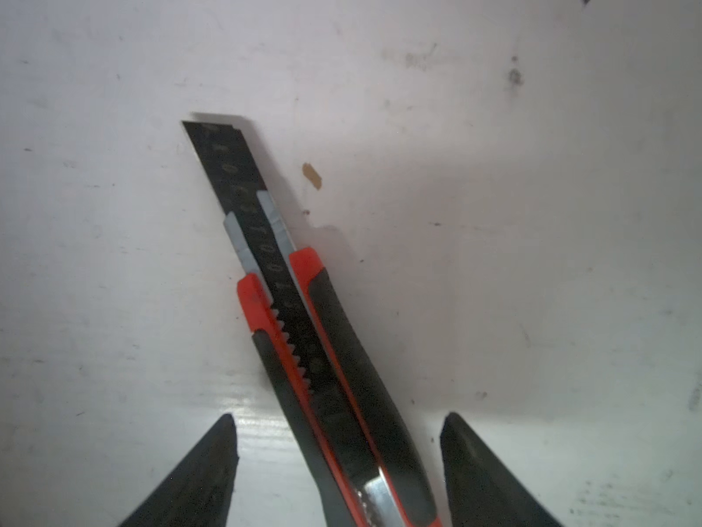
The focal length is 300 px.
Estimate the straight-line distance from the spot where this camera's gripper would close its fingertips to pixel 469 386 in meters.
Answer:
0.053

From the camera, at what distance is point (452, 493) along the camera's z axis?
0.087 metres

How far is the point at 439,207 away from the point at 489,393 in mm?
69

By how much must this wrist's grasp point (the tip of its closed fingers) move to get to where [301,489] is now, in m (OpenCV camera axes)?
(-0.015, 0.035, 0.022)

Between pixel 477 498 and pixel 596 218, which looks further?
pixel 596 218

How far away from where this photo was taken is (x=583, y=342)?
0.115 metres

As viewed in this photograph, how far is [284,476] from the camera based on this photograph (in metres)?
0.116

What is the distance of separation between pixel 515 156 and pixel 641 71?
0.050 m

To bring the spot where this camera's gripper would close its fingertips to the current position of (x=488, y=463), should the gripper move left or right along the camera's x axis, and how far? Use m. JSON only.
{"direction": "right", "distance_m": 0.037}

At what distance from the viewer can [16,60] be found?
0.095m

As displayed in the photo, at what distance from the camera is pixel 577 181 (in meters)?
0.108

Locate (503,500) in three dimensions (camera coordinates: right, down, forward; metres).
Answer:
(0.031, 0.045, 0.062)

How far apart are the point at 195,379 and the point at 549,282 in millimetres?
136

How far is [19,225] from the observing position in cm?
10.0

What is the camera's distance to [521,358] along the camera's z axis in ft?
0.376

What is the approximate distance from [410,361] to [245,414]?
6.6 cm

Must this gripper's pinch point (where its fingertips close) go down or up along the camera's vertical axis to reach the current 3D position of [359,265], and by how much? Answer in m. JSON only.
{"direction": "up", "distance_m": 0.048}

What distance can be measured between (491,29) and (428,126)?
0.036 meters

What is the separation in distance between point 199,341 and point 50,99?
0.093 m

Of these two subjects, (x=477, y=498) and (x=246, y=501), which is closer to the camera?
(x=477, y=498)

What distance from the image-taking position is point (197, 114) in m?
0.099

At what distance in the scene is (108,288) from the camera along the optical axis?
0.104m

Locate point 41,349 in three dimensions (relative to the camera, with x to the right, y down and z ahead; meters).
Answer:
(-0.115, 0.030, 0.106)

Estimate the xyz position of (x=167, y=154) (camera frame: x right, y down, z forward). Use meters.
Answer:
(-0.064, -0.036, 0.100)

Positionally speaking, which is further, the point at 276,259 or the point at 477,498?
the point at 276,259
